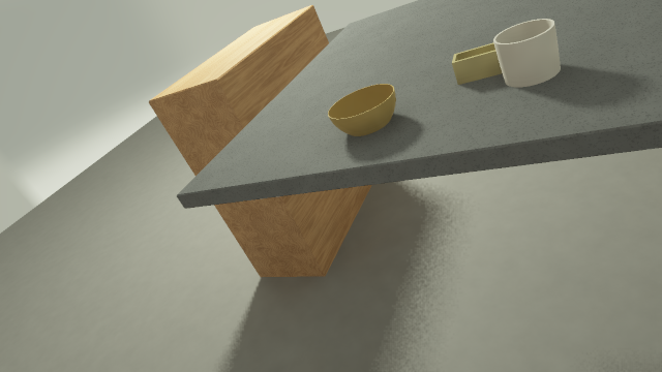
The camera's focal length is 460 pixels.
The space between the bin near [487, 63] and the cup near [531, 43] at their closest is 0.8 cm.
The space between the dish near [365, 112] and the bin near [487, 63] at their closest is 9.1 cm.
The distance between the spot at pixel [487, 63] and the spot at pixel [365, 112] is 19.1 cm.
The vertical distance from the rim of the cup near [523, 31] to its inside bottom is 5.7 cm.
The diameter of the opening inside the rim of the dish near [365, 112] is 10.1 cm.
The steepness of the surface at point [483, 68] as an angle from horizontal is 90 deg.
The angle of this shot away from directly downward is 63 deg.
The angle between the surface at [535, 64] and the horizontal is 88 deg.
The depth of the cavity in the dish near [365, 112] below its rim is 3.2 cm.
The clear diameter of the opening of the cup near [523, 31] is 6.8 cm.
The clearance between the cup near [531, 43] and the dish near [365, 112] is 14.3 cm.
